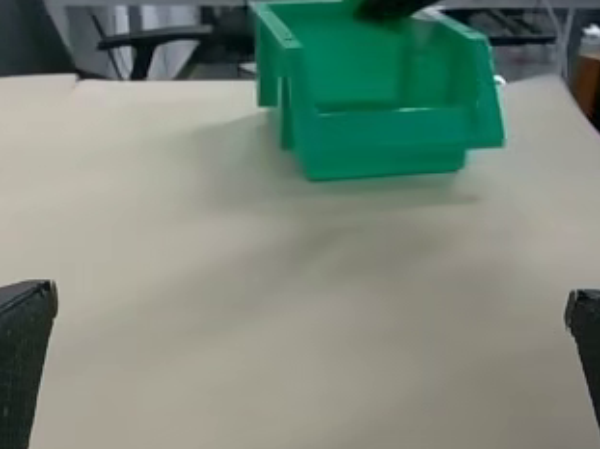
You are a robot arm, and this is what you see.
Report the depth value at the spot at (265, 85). 23.2 in.
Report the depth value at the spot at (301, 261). 16.0 in.
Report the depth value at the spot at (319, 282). 15.2 in.
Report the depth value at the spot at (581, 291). 4.1 in.
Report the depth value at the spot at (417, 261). 16.0 in.
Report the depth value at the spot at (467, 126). 18.8 in.
